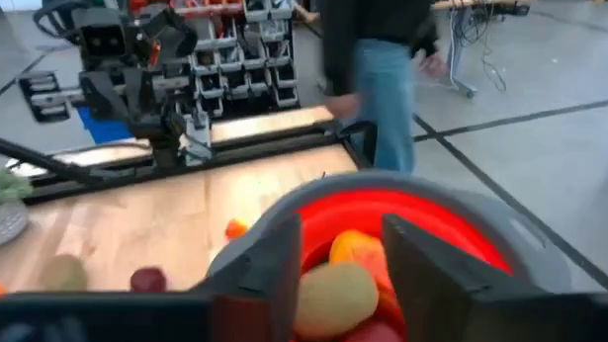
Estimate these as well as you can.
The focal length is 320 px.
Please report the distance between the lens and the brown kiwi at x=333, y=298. about 21.5 cm
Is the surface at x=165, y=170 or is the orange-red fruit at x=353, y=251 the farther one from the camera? the surface at x=165, y=170
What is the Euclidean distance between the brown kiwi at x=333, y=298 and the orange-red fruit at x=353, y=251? about 5.7 cm
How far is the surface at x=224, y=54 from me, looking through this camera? about 216.0 cm
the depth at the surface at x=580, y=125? about 238.9 cm
